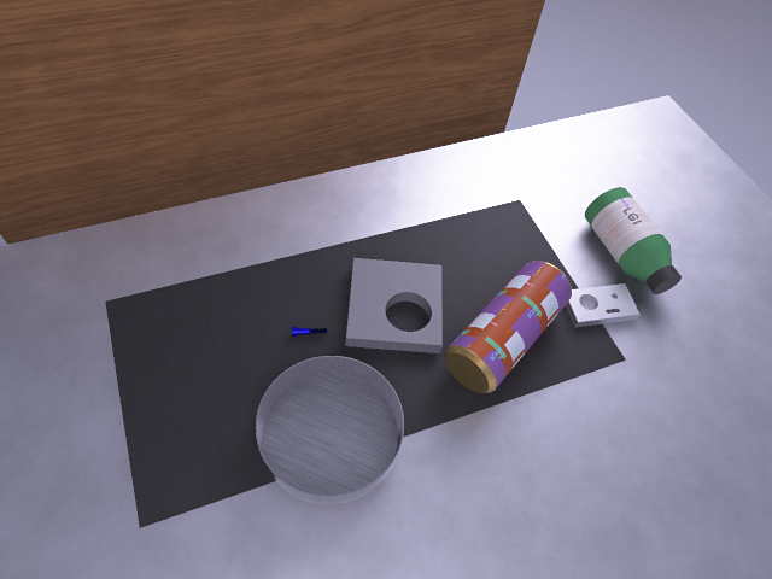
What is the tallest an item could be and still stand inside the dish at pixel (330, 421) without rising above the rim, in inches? 1
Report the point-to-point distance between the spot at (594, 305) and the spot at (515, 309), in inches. 5
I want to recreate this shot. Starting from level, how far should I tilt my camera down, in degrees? 55
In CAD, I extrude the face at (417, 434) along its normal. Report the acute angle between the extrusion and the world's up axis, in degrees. 6
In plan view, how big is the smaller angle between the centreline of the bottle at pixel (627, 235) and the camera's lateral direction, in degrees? 69
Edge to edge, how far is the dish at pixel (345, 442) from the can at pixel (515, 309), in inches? 2
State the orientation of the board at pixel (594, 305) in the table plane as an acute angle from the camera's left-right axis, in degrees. 11
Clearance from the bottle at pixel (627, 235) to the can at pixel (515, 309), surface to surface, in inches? 3
